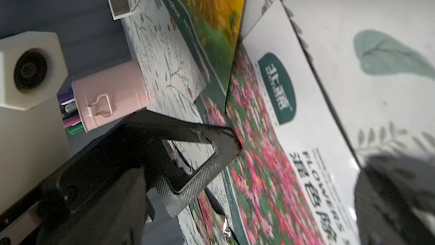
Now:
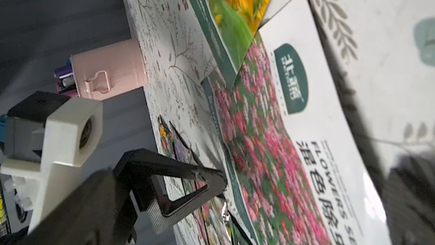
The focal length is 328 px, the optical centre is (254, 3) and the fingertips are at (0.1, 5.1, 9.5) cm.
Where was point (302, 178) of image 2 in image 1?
[297, 192]
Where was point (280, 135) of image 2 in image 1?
[274, 147]
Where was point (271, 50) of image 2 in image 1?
[255, 61]
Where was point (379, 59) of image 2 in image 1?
[331, 70]
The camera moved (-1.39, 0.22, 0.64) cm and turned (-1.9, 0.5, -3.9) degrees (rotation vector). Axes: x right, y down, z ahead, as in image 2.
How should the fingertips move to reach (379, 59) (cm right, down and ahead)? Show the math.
Match in image 1: (331, 70)
Lens distortion: small
Without the rotation = (331, 70) rotated by (1.9, -0.5, 3.9) degrees = (323, 64)
Shift in x = 323 - 379 = -56 px
Pixels from centre = 323 - 254 = 69 px
Depth = (focal length * move right - pixels from centre * move ahead) / shift = (328 * (-1.39) - 69 * 0.64) / (-56) = (-455.92 - 44.16) / (-56) = -500.08 / (-56) = 8.9 cm
Right of the camera = (x - centre x) * depth / focal length = (379 - 254) * 8.9 / 328 = 3.4 cm
Down from the camera = (y - centre y) * depth / focal length = (59 - 3) * 8.9 / 328 = 1.5 cm
From the fingertips = (right, down, depth) - fingertips = (3.4, 1.5, 8.9) - (0.1, 5.1, 9.5) = (3.3, -3.6, -0.6) cm
Between the fingers? no
